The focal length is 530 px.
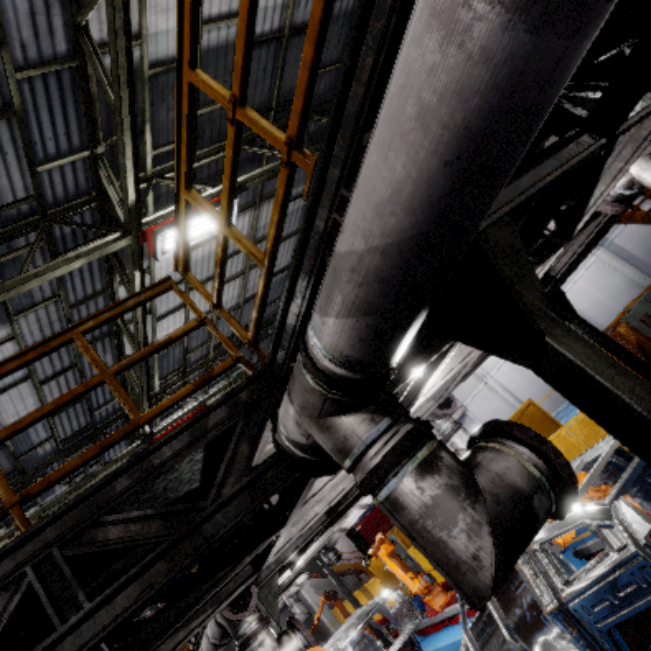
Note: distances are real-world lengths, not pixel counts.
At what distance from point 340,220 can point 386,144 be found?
1.11m

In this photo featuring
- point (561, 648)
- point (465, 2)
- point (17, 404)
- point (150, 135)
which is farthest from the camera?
point (17, 404)

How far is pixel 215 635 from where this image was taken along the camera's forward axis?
9.29 metres

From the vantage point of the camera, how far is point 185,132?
357 centimetres

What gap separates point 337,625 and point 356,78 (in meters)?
31.8

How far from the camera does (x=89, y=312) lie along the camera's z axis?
10042 millimetres

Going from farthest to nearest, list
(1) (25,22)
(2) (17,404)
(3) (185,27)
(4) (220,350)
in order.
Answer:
1. (4) (220,350)
2. (2) (17,404)
3. (1) (25,22)
4. (3) (185,27)

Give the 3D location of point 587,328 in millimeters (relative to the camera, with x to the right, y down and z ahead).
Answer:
(5103, -9, 11363)

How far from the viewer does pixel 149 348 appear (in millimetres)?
4315

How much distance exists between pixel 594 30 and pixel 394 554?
82.9ft

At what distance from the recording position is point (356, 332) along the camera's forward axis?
2353mm

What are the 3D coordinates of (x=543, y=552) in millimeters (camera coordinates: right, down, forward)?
(1833, 1944, 5086)

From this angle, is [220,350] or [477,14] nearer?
[477,14]

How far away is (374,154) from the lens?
1.81 meters

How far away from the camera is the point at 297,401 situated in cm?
304

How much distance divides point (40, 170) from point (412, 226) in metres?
6.97

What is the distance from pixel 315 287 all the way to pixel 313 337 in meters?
0.83

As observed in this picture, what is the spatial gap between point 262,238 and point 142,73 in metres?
6.15

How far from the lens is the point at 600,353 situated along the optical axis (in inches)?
94.1

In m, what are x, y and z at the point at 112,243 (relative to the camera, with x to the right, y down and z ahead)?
(-3.26, -1.26, 7.57)

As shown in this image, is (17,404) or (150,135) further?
(17,404)

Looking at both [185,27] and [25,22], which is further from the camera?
[25,22]

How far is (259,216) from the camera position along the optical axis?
40.2ft
